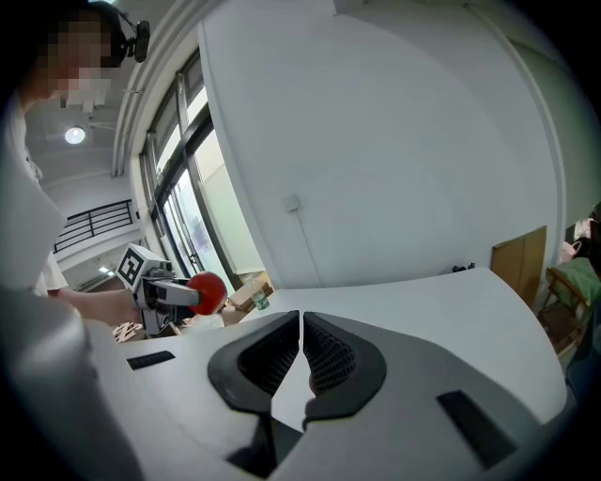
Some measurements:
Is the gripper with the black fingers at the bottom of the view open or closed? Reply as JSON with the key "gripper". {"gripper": "closed"}
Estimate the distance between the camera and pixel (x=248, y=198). Around 33.4 inches.
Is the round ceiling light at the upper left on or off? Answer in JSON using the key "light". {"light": "on"}
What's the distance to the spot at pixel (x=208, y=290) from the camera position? Around 7.8 inches.
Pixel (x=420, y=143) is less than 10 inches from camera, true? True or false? False.
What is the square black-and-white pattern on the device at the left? It is a printed visual marker, like those used for tracking.
